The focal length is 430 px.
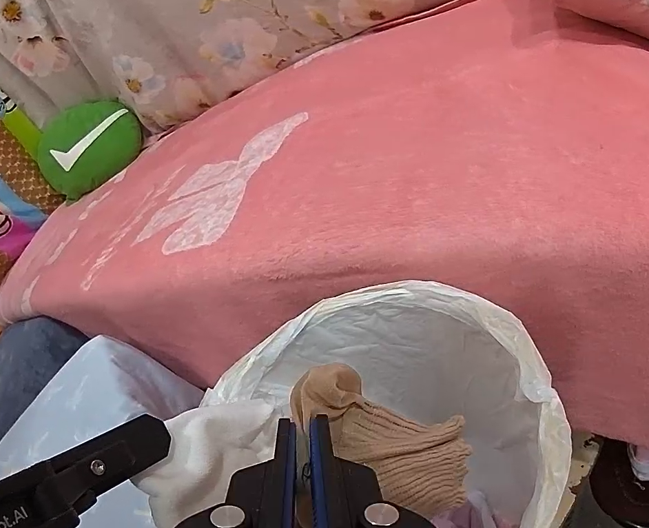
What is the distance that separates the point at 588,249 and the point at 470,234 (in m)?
0.079

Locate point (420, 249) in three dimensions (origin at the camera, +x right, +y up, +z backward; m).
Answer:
(0.066, 0.011, -0.288)

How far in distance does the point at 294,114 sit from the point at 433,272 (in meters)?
0.415

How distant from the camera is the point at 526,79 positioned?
36.9 centimetres

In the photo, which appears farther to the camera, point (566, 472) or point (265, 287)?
point (265, 287)

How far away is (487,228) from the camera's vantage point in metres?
0.264

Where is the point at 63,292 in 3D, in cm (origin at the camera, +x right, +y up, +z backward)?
(-45.6, -3.6, -64.9)

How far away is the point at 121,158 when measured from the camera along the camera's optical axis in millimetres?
1181

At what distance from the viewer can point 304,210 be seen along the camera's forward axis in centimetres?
38.9

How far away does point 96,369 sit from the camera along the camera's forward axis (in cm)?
47.1

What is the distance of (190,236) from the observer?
469 mm

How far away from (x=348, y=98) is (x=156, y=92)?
78.5 centimetres

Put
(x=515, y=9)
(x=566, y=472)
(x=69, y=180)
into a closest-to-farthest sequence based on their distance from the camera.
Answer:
(x=566, y=472)
(x=515, y=9)
(x=69, y=180)

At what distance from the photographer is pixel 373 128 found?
44.7 cm

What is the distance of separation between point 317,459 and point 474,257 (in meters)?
0.203

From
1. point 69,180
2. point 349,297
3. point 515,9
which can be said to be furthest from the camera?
point 69,180

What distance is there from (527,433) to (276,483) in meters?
0.207

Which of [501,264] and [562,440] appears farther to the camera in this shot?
[501,264]

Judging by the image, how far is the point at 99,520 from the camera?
0.907 feet

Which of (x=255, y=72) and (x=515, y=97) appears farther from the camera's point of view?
(x=255, y=72)

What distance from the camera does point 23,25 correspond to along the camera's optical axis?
0.881m

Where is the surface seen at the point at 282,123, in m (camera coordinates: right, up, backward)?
(-0.060, 0.211, -0.611)

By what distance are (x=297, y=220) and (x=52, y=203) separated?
1.179m
